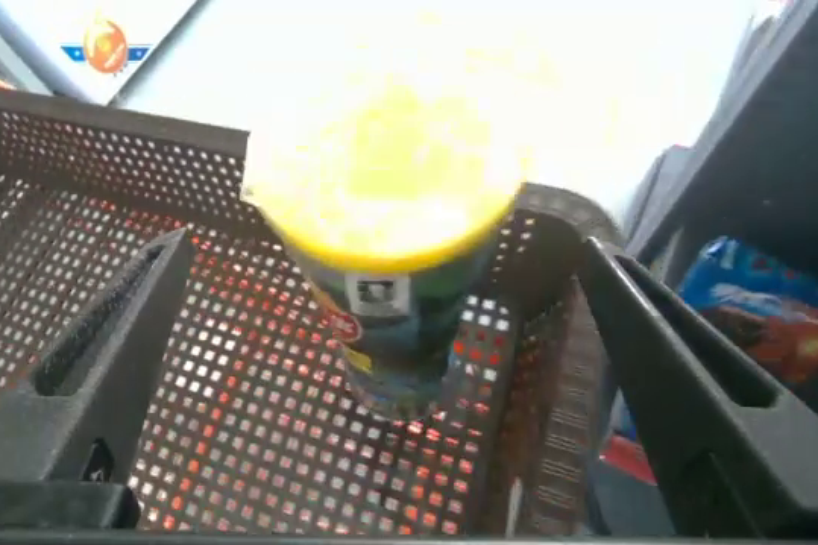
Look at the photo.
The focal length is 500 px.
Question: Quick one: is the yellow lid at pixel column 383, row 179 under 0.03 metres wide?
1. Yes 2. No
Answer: 2

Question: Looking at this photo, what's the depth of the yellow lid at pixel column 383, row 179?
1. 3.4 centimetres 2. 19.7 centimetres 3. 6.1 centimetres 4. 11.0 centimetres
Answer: 4

